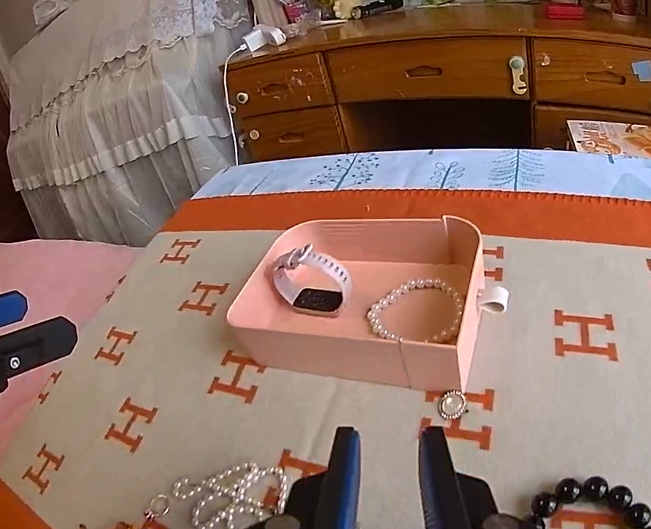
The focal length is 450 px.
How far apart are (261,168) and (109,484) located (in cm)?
48.9

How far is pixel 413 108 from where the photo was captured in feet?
4.036

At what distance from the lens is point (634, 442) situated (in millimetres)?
205

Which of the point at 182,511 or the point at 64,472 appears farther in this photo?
the point at 64,472

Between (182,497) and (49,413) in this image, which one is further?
(49,413)

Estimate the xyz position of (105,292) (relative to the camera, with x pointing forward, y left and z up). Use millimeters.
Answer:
(795, 431, -42)

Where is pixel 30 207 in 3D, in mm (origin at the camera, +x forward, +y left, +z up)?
(2072, 1643, 367)

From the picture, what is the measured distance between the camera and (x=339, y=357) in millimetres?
297

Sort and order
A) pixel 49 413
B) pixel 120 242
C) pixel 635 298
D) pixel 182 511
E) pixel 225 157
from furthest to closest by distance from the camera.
pixel 120 242
pixel 225 157
pixel 49 413
pixel 635 298
pixel 182 511

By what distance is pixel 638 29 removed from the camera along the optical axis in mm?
726

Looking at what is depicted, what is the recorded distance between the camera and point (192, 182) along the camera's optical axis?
1405 mm

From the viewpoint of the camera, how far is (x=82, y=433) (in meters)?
0.349

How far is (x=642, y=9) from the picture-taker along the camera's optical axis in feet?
2.632

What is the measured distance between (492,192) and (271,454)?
335mm

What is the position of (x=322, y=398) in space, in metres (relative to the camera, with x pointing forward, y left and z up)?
(0.307, 0.003, -0.095)

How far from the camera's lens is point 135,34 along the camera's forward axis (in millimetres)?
1287

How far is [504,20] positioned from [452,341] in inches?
36.76

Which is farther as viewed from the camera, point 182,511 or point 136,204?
point 136,204

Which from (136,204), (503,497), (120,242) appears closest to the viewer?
(503,497)

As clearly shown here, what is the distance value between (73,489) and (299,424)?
21.6cm

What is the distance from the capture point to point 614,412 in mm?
225

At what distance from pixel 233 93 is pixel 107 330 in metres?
0.972

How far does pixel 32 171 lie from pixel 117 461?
2.127 metres
